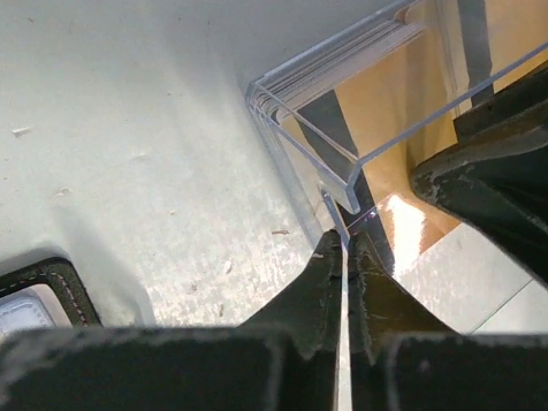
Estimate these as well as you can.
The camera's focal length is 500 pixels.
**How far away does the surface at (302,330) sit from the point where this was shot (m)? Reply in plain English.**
The camera sees the surface at (302,330) at a depth of 0.079 metres.

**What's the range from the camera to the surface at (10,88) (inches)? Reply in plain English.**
Measured from the camera, the surface at (10,88) is 5.1 inches away.

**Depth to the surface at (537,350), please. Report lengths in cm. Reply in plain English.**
From the lens, the surface at (537,350) is about 3.2 centimetres away.

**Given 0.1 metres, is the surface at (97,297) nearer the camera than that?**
no

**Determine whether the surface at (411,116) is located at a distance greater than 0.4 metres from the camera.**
no

